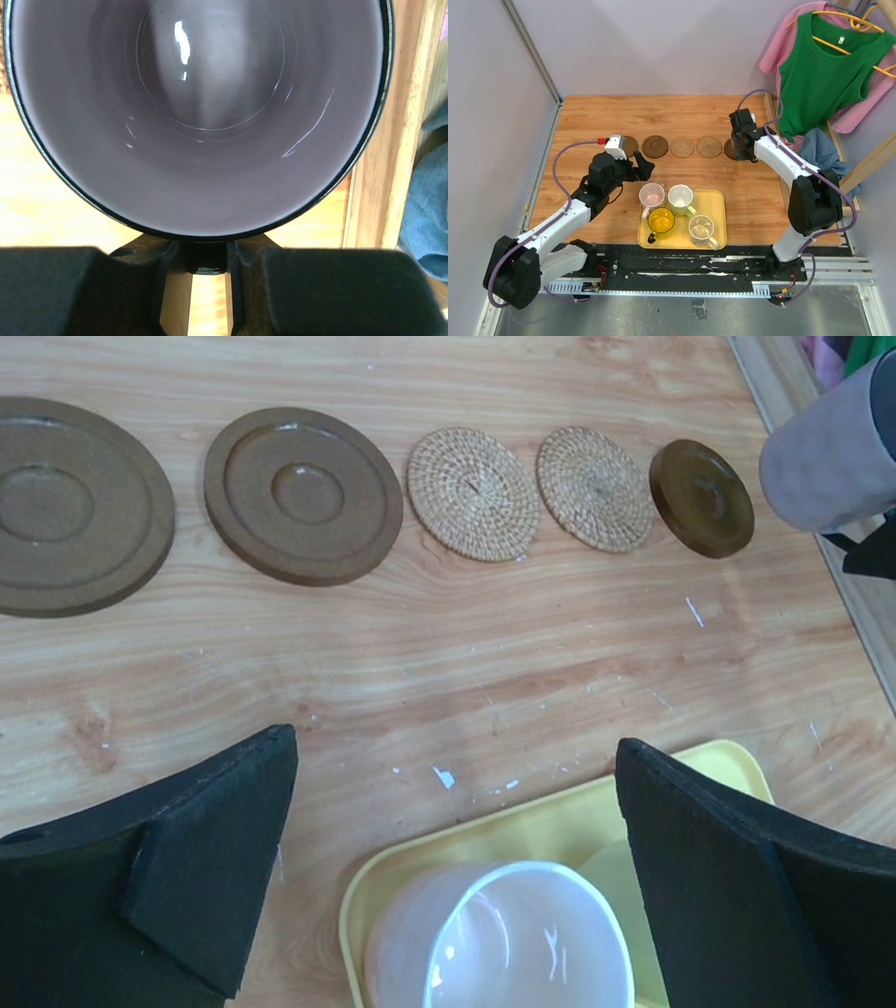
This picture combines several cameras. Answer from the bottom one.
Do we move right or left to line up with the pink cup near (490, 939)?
Right

